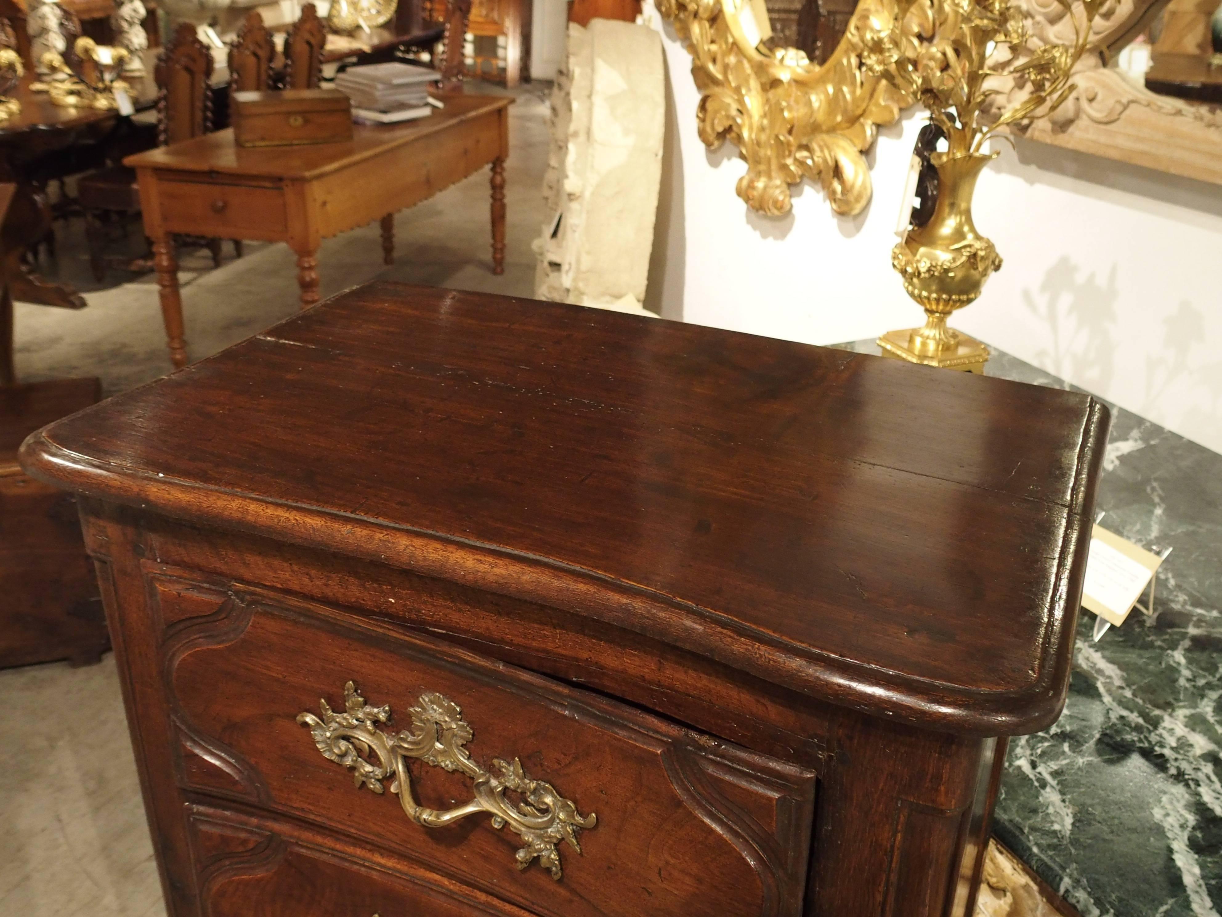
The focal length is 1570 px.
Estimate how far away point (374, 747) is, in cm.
234.5
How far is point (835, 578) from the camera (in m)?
2.172
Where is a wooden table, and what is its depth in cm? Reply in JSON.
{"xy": [314, 190], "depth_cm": 468.4}
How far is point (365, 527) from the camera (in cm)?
222.0
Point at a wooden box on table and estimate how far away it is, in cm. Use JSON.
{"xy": [291, 117], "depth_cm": 490.3}
